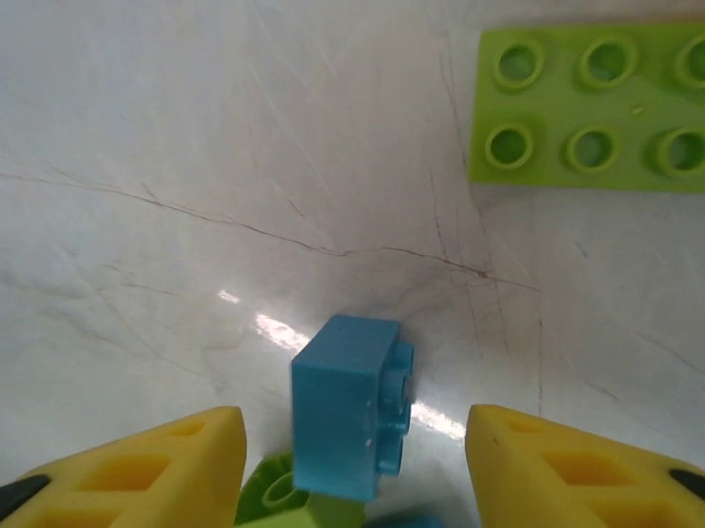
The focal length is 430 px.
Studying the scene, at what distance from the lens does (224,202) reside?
12.4cm

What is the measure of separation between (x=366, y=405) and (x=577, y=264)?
6.1cm

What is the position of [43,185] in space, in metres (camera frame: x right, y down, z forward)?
(-0.099, -0.026, 0.140)

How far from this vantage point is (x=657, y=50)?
83mm

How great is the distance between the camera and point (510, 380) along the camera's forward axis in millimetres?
113

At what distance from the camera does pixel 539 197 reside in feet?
0.335

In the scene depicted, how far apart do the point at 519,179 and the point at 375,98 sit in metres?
0.040

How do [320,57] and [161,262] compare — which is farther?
[161,262]

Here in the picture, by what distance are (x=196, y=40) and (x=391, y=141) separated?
60 mm

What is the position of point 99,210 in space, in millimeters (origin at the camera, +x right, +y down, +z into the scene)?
(-78, -17, 136)

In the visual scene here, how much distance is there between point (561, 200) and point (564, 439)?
55 mm

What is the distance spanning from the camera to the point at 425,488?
4.99 inches

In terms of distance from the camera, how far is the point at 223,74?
0.116m

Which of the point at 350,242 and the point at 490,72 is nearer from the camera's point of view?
the point at 490,72

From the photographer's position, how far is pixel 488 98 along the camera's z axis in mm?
93

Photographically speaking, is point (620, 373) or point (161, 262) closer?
point (620, 373)

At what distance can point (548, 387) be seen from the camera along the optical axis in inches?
4.38

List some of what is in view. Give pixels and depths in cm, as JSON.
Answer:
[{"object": "small light blue brick", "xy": [350, 408], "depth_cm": 9.1}]
